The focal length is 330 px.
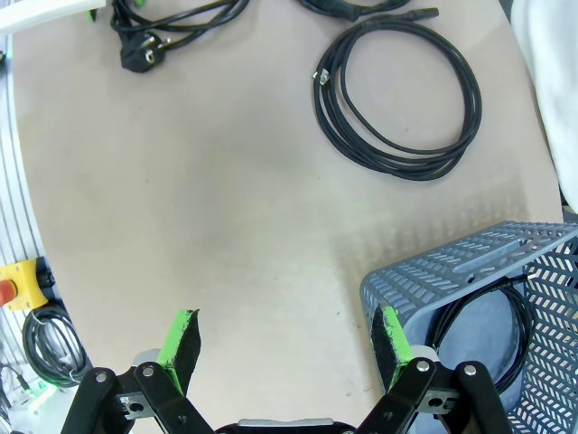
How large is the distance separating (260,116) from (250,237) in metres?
0.11

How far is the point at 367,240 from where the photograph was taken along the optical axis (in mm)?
302

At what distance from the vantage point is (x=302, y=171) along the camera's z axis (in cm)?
29.1

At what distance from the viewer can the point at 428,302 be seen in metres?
0.18

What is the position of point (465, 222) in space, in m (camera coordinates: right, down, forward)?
(0.184, -0.002, 0.307)

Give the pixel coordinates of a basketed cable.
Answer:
[483,303]

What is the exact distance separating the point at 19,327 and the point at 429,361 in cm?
65.0

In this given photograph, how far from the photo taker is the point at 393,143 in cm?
28.6

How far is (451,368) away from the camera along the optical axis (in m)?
0.32

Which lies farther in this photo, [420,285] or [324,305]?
[324,305]

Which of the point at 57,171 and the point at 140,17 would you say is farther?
the point at 57,171

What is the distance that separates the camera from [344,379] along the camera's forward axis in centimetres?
31.6

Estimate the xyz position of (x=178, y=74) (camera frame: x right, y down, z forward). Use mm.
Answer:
(-104, -141, 274)

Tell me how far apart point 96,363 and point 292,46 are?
1.288 ft

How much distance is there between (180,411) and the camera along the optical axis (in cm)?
7.2

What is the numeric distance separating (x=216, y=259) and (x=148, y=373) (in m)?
0.21

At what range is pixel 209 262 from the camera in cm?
29.5

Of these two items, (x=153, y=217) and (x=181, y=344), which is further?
(x=153, y=217)
